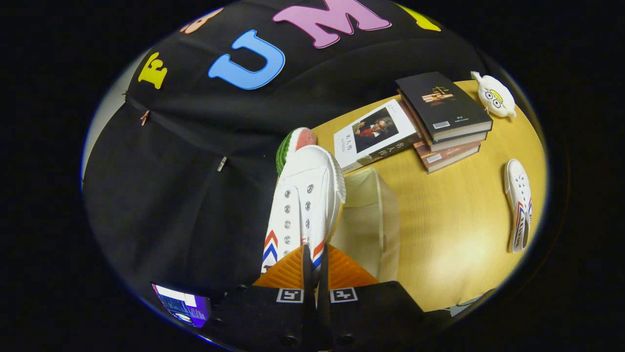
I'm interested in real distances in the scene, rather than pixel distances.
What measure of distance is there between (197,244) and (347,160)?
0.96m

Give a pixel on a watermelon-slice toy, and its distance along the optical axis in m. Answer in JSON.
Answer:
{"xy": [290, 143], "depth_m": 0.562}

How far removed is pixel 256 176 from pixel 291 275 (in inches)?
43.41

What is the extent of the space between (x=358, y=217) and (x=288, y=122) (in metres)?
0.66

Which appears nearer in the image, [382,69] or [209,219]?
[382,69]

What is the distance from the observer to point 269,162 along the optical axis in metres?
1.07

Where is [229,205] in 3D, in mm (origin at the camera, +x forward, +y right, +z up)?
(910, -559, -166)

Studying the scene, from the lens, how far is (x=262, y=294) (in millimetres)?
62

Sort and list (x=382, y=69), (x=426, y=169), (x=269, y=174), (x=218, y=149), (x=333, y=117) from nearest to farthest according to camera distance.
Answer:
(x=426, y=169), (x=382, y=69), (x=333, y=117), (x=218, y=149), (x=269, y=174)

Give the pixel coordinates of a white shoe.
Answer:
[303, 195]

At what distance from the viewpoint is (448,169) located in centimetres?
29.9

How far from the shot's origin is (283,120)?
777 mm

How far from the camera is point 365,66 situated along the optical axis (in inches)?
18.11

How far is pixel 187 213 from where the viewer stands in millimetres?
693

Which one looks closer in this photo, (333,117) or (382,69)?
(382,69)

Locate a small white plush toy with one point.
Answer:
[493, 95]

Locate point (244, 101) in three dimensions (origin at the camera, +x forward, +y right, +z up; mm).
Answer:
(646, -363, 464)

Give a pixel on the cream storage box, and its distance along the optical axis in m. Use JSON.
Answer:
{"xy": [370, 220], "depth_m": 0.385}

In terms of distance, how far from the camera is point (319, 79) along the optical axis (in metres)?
0.56

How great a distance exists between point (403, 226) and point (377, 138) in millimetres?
273

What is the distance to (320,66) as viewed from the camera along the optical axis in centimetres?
48.7
